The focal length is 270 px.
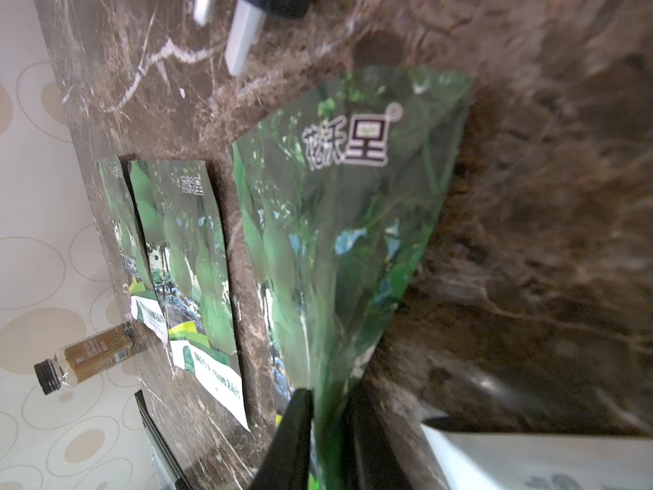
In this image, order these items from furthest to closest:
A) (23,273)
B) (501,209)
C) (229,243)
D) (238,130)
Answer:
(23,273) → (229,243) → (238,130) → (501,209)

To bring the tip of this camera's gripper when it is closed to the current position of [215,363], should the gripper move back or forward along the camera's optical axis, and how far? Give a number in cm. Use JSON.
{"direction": "forward", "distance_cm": 10.8}

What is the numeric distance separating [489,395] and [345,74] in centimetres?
9.6

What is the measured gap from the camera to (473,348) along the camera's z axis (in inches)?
3.02

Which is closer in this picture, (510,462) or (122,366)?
(510,462)

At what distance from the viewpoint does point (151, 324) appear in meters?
0.305

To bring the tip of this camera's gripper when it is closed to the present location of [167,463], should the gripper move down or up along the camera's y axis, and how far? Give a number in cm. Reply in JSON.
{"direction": "down", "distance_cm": 30.9}

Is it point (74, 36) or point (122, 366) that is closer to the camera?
point (74, 36)

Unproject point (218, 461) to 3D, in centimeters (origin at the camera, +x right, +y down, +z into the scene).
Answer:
(-10.9, 20.4, 28.0)

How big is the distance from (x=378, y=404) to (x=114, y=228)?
1.147 feet

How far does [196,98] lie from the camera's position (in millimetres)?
141

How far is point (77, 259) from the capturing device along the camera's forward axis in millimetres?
465

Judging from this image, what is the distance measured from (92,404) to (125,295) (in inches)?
11.65

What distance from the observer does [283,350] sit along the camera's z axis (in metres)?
0.126

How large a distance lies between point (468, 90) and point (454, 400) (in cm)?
8.1

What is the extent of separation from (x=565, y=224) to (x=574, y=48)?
3.1cm

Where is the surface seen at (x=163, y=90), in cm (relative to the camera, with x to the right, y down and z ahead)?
(-9.6, -8.6, 16.3)

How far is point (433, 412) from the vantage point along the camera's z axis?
0.091 m

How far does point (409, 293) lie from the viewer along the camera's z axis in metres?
0.086

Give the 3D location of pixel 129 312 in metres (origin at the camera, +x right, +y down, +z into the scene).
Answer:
(-0.291, 0.093, 0.407)

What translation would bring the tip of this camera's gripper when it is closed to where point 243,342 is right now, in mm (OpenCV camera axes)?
(-53, 7, 77)

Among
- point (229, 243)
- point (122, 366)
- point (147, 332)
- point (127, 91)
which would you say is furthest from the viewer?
point (122, 366)

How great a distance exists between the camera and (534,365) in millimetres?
68

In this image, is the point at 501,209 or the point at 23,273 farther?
the point at 23,273

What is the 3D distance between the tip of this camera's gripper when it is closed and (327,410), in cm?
1.5

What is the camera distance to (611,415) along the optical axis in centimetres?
6.0

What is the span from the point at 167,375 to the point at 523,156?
15.93 inches
